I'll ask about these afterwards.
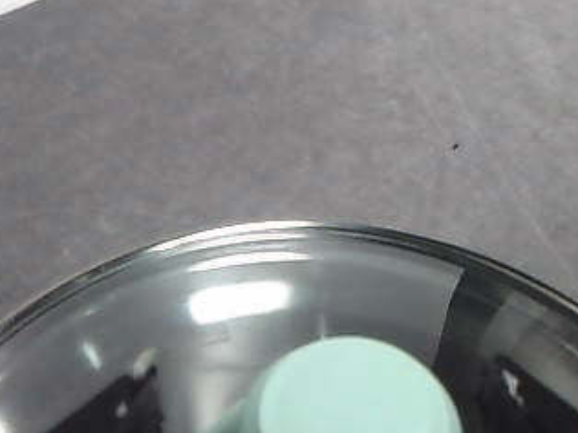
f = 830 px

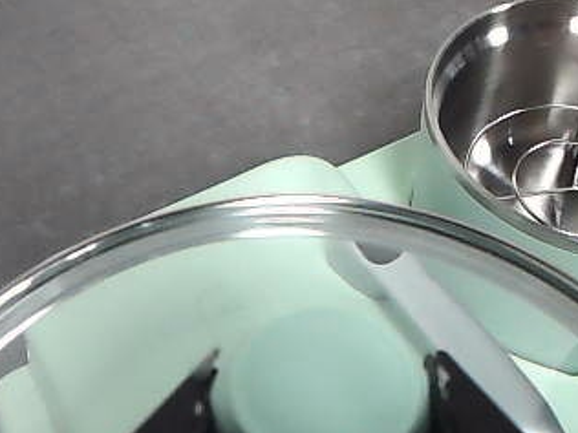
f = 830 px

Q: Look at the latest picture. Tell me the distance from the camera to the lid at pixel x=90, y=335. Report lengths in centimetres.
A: 22.2 cm.
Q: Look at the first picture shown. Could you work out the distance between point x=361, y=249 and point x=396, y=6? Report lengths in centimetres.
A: 40.1 cm.
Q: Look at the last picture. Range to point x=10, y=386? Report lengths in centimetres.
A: 35.0 cm.
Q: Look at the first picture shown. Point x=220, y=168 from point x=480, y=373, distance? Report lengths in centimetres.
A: 26.6 cm.
